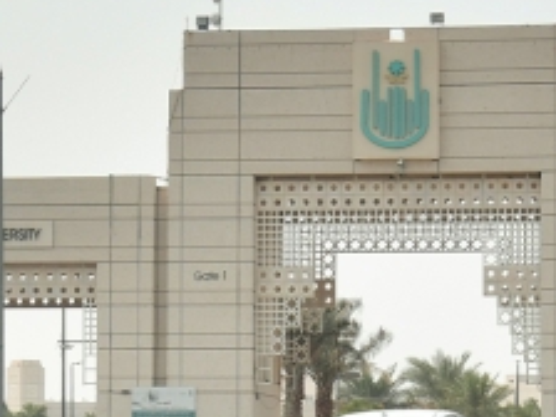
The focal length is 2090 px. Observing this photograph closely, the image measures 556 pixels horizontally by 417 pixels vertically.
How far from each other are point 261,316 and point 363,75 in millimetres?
8013

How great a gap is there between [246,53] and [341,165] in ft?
15.2

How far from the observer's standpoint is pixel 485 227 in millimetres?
63102

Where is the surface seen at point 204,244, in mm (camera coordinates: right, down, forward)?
(-2221, 1098, 63911)

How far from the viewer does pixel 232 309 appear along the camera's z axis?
63.7 meters

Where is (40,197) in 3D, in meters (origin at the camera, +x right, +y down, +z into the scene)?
(-7.18, -0.33, 64.28)

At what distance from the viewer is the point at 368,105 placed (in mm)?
62939

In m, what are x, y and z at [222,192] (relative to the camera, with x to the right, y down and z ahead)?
(-1.69, -0.49, 64.01)

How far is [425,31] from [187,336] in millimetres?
11715

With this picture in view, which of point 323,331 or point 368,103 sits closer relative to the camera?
point 368,103

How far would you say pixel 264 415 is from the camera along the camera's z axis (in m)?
65.8

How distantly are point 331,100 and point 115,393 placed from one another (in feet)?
36.3

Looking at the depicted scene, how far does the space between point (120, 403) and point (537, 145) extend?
586 inches

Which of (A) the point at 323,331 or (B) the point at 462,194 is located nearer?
(B) the point at 462,194

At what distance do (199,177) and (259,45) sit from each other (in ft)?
14.5

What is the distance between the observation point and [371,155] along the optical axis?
62455mm

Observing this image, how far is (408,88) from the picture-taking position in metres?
62.8

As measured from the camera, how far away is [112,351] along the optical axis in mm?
64240

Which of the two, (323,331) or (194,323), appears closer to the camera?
(194,323)

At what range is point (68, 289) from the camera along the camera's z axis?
64.9 metres

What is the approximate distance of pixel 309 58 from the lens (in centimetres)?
6383
